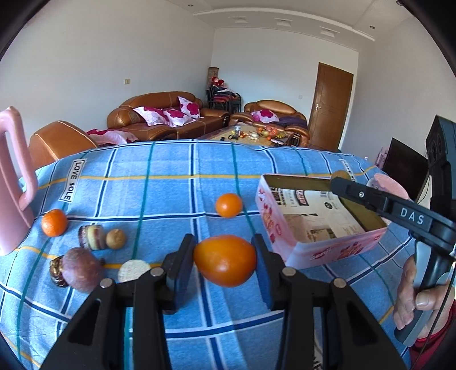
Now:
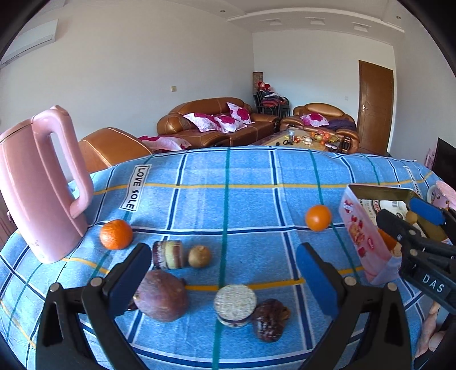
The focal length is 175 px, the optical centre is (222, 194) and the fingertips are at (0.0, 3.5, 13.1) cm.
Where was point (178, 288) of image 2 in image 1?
[91, 261]
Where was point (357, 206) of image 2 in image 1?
[268, 194]
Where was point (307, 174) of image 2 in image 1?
[225, 165]
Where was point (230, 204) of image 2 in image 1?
[149, 193]
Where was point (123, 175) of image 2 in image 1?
[63, 169]
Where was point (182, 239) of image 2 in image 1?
[105, 225]
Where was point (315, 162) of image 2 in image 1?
[235, 154]
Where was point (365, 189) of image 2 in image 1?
[285, 180]
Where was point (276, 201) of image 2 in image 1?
[190, 190]
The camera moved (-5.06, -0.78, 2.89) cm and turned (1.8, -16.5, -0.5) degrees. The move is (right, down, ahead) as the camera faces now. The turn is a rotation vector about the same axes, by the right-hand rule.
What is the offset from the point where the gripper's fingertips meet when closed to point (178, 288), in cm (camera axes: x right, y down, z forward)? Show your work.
Match in image 1: (91, 261)
Lens distortion: too large to triangulate
Depth by eye ≈ 12.2 cm
Right of the camera ≈ -3.6 cm
Down from the camera ≈ 7.5 cm
From the fingertips = (right, down, depth) - fingertips = (-3.6, 7.5, 12.2) - (0.0, 3.5, 13.1) = (-3.6, 4.0, -0.9) cm
Between the fingers? no
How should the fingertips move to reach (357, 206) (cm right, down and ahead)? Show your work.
Match in image 1: (268, 194)
Lens distortion: too large to triangulate
Depth by eye ≈ 17.9 cm
Right of the camera ≈ 17.7 cm
Down from the camera ≈ 1.5 cm
From the fingertips = (right, down, depth) - fingertips = (17.7, 1.5, 17.9) - (0.0, 3.5, 13.1) = (17.7, -2.0, 4.8) cm
Between the fingers? no
